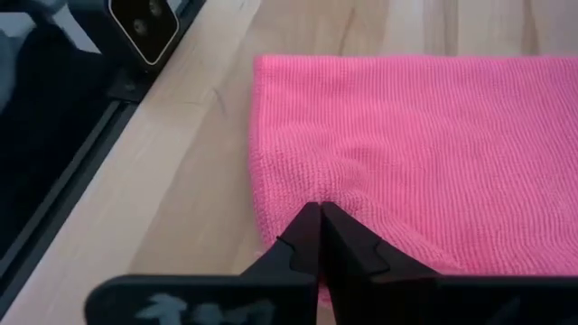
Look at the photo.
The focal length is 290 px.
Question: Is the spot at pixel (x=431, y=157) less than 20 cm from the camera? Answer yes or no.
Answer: yes

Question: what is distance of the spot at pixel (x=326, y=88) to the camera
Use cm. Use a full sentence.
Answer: From the viewpoint of this photo, the spot at pixel (x=326, y=88) is 15.6 cm away.

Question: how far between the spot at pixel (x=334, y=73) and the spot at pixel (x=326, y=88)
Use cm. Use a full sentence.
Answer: The segment joining the spot at pixel (x=334, y=73) and the spot at pixel (x=326, y=88) has a length of 1.1 cm.

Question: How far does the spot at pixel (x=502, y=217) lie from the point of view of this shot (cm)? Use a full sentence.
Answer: The distance between the lens and the spot at pixel (x=502, y=217) is 12.1 cm.

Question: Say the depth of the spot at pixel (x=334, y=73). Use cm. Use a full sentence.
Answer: Seen from the camera, the spot at pixel (x=334, y=73) lies at a depth of 15.9 cm.

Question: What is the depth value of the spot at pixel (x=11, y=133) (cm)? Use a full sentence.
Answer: The distance between the lens and the spot at pixel (x=11, y=133) is 17.8 cm.

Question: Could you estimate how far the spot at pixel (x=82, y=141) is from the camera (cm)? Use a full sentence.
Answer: The photo places the spot at pixel (x=82, y=141) at a depth of 17.0 cm.

